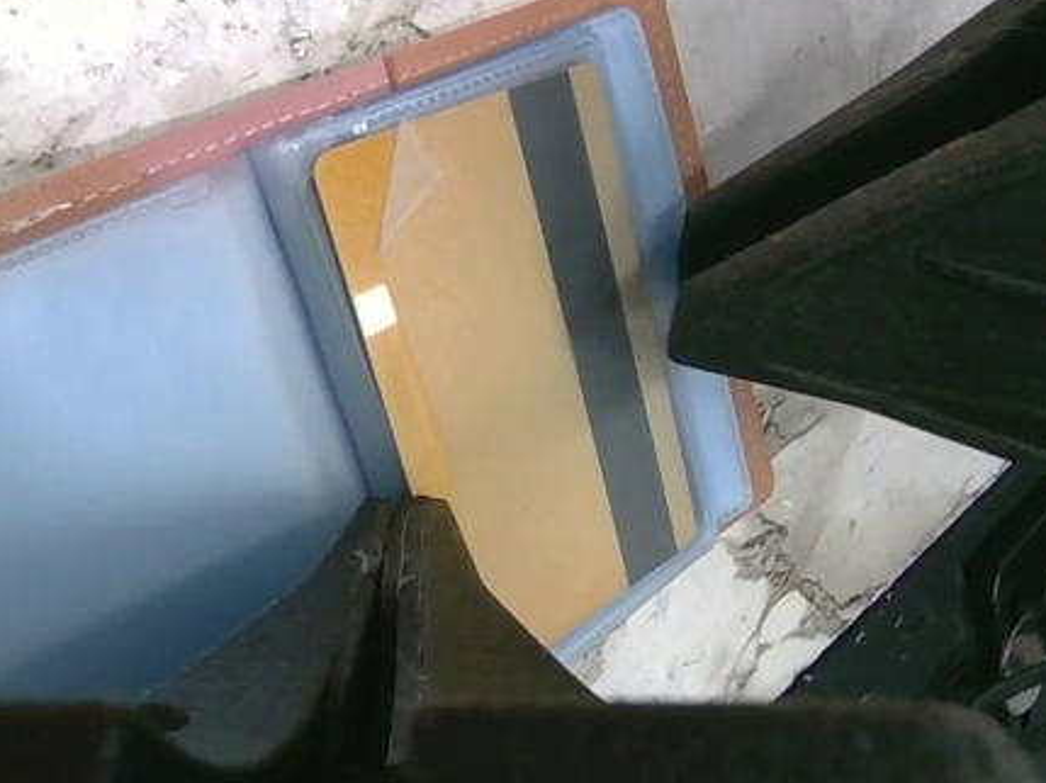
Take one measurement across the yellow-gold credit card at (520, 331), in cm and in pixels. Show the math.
True span: about 8.5 cm
Edges: (450, 107), (606, 601)
Apparent span = sqrt((606 - 450)^2 + (601 - 107)^2) = 518 px
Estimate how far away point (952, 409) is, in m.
0.146
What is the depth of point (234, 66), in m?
0.139
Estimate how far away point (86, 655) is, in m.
0.127
